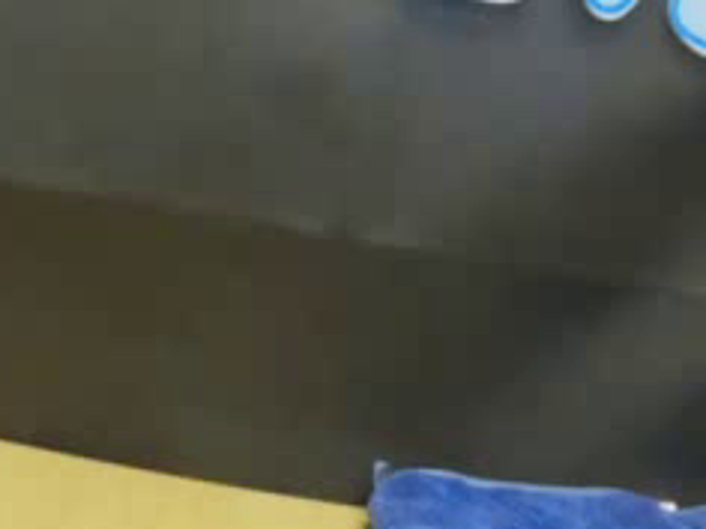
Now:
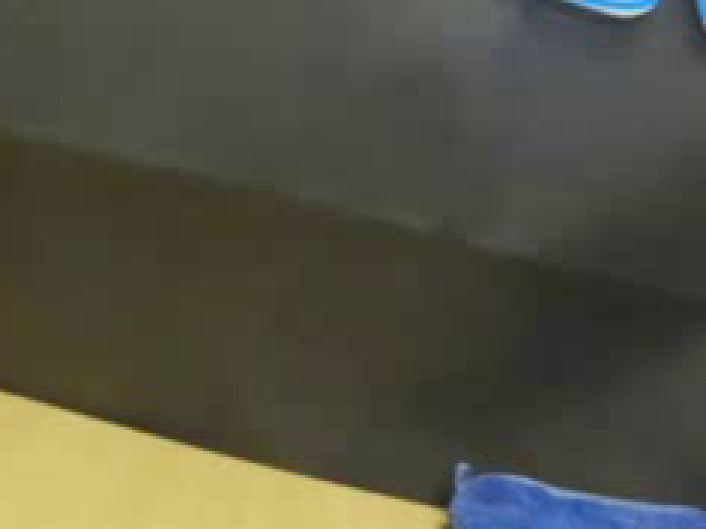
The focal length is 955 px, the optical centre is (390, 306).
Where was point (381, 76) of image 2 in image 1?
[263, 80]
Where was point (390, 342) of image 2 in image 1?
[295, 344]
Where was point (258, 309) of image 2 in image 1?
[161, 320]
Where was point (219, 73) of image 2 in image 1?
[104, 88]
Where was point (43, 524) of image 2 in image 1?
out of view
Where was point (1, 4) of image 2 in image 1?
out of view
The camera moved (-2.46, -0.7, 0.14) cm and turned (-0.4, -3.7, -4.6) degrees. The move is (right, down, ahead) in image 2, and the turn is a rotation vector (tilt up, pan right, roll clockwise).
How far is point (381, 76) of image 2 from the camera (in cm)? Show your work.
In image 1: (263, 80)
Lens distortion: too large to triangulate
Depth ≈ 61.9 cm
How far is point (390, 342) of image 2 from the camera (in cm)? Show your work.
In image 1: (295, 344)
Lens distortion: small
With the camera's turn undone = (295, 344) rotated by (0.4, 3.7, 4.6) degrees = (354, 332)
Parallax in x = 354 − 390 = -36 px
Pixels from centre = 354 − 390 = -36 px
Depth = (focal length × move right − pixels from centre × move ahead) / parallax = (955 × (-2.46) − (-36) × 0.14) / (-36) = (-2349.3 − (-5.04)) / (-36) = -2344.26 / (-36) = 65.1 cm
